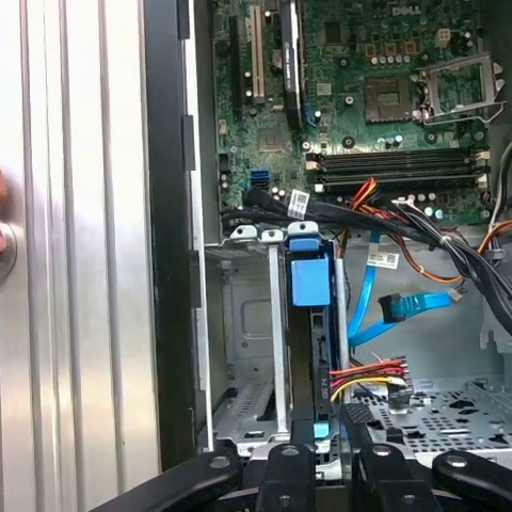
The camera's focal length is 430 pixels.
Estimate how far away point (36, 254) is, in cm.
41.0
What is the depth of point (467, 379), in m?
0.389
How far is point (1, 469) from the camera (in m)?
0.404
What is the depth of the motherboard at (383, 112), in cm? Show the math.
Real span ≈ 23.8 cm
Edge pixels: (218, 112), (483, 112)
Span in pixels = 483 - 218 = 265 px
Depth = focal length · real span / span in pixels = 430 · 23.8 / 265 = 38.6 cm
